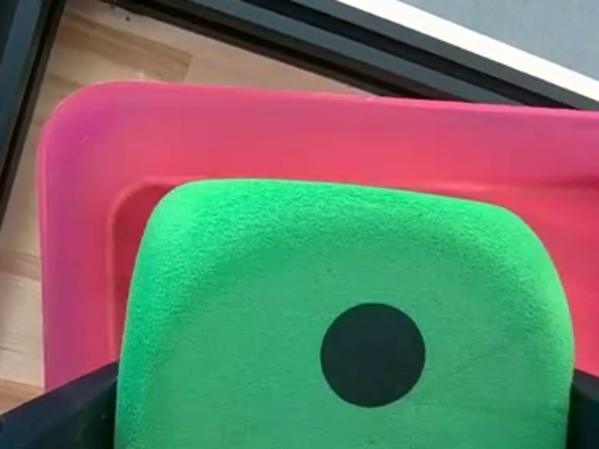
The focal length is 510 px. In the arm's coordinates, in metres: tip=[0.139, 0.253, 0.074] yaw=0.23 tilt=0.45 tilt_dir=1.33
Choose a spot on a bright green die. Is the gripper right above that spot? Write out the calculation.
Bright green die: pixel (342, 389)
Spot straight below the gripper: (334, 373)
Error right in the image ≈ -0.007 m
Error up in the image ≈ 0.001 m
Image right, in the arm's axes = (cos(yaw), sin(yaw)) = (cos(0.23), sin(0.23)) = (0.974, 0.228)
Image up, in the arm's axes = (-sin(yaw), cos(yaw)) = (-0.228, 0.974)
Move = error right × image right + error up × image up = -0.007 × (0.974, 0.228) + 0.001 × (-0.228, 0.974) = (-0.007, -0.001) m
Goal = tip + move = (0.139, 0.253) + (-0.007, -0.001) = (0.132, 0.252) m
Distance to move = √((-0.007)² + (-0.001)²) = 0.007 m
Lined up (within 0.02 m)? 0.007 < 0.02, so yes
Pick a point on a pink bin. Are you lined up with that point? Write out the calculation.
Pink bin: pixel (411, 154)
Spot straight below the gripper: (334, 373)
Error right in the image ≈ 0.048 m
Error up in the image ≈ 0.069 m
Image right, in the arm's axes = (cos(yaw), sin(yaw)) = (cos(0.23), sin(0.23)) = (0.974, 0.228)
Image up, in the arm's axes = (-sin(yaw), cos(yaw)) = (-0.228, 0.974)
Move = error right × image right + error up × image up = 0.048 × (0.974, 0.228) + 0.069 × (-0.228, 0.974) = (0.031, 0.078) m
Goal = tip + move = (0.139, 0.253) + (0.031, 0.078) = (0.170, 0.331) m
Distance to move = √(0.031² + 0.078²) = 0.084 m
Lined up (within 0.02 m)? 0.084 ≥ 0.02, so no
